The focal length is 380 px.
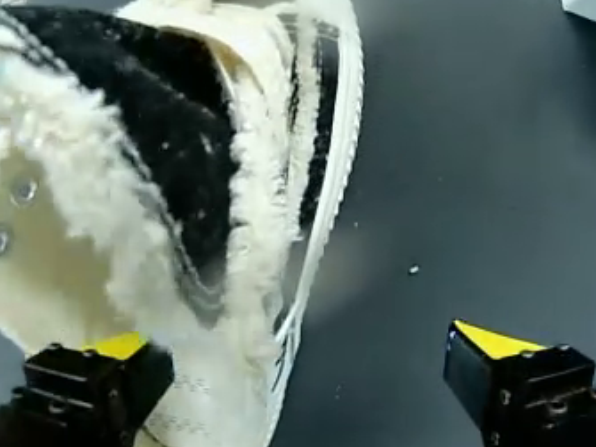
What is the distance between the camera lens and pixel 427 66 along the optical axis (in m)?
0.159

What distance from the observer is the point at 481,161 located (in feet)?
0.517

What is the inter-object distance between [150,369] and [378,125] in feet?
0.436

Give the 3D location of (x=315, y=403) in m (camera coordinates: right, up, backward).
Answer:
(0.008, -0.086, -0.163)

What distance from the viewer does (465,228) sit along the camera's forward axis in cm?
15.9

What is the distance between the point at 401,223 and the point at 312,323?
5.9 centimetres

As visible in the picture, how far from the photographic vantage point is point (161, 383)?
0.336 ft

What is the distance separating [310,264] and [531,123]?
5.07 inches

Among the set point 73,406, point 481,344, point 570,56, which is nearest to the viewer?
point 73,406

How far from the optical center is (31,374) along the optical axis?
2.56 inches

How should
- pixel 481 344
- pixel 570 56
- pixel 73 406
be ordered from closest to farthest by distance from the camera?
pixel 73 406 → pixel 481 344 → pixel 570 56

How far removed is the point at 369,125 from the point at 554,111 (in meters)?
0.102

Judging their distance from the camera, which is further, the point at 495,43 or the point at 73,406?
the point at 495,43

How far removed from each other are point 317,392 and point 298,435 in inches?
1.06

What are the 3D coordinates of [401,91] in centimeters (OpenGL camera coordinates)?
(4.7, 6.0, -16.0)

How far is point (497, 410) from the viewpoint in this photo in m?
0.070

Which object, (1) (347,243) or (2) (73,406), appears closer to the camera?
(2) (73,406)

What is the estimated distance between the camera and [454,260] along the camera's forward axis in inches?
6.26

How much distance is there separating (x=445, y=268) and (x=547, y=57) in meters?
0.127

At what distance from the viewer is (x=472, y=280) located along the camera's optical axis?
15.8 centimetres

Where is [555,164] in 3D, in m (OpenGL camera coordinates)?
(0.130, 0.028, -0.154)

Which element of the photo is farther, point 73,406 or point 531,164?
point 531,164

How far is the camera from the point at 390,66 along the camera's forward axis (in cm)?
16.0
